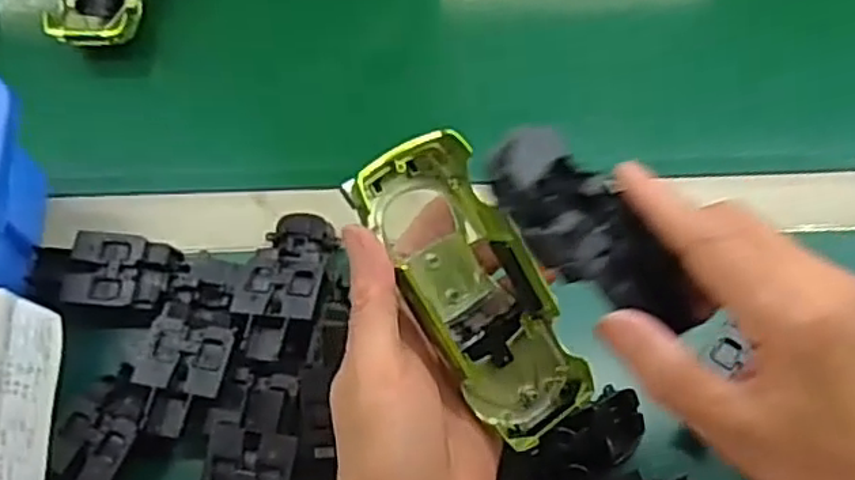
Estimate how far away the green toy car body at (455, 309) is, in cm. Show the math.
Edge pixels: (391, 149), (554, 428)
Physical size ≈ 13.9 cm
Size in the image = sqrt((554 - 391)^2 + (428 - 149)^2) = 323 px
Focal length ≈ 770 px
Distance = focal length * physical size / size in the image = 770 * 13.9 / 323 = 33.1 cm
